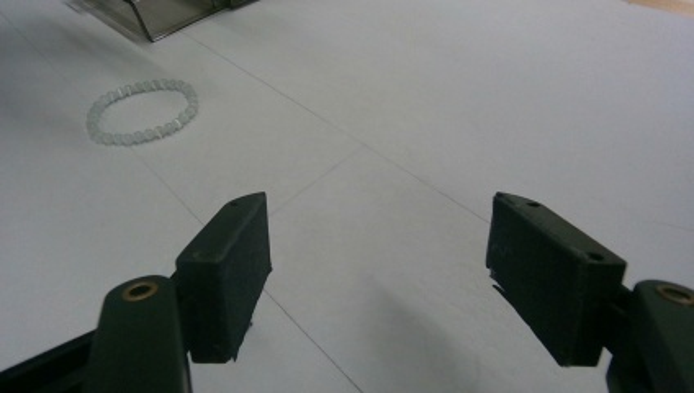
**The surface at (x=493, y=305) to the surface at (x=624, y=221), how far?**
Around 8 cm.

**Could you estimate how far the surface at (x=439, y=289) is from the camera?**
Maybe 15 cm.

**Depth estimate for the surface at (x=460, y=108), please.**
22 cm or so.

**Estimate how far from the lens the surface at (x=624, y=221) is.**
About 17 cm from the camera.

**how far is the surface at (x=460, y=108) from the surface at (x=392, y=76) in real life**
It comes to 5 cm.

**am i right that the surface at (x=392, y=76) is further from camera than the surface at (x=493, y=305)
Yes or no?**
yes

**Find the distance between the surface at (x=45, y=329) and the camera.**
Maybe 14 cm.

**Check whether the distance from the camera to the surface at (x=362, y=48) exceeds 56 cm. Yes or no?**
no

